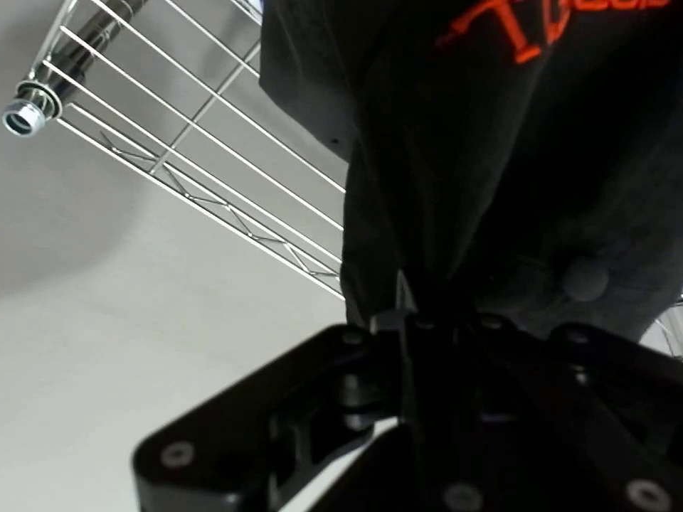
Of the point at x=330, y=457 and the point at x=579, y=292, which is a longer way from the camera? The point at x=579, y=292.
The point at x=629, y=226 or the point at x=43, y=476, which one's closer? The point at x=629, y=226.
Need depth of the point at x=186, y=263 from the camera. Around 71.6 centimetres.
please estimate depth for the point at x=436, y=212 Around 15.5 centimetres.
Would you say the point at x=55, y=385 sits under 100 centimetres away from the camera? Yes.
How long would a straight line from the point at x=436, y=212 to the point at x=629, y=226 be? Around 7.7 centimetres.
